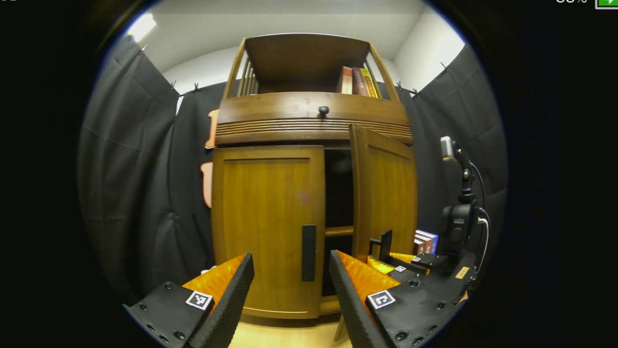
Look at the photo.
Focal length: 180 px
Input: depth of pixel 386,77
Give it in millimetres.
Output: 571 millimetres.
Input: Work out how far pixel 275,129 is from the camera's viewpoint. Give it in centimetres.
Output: 38.6 centimetres.
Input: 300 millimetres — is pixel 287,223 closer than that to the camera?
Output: No.
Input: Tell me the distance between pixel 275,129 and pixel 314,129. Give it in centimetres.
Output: 8.6 centimetres.
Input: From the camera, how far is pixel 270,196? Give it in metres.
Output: 0.383 metres.
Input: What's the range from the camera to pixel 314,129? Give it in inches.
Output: 15.6 inches.
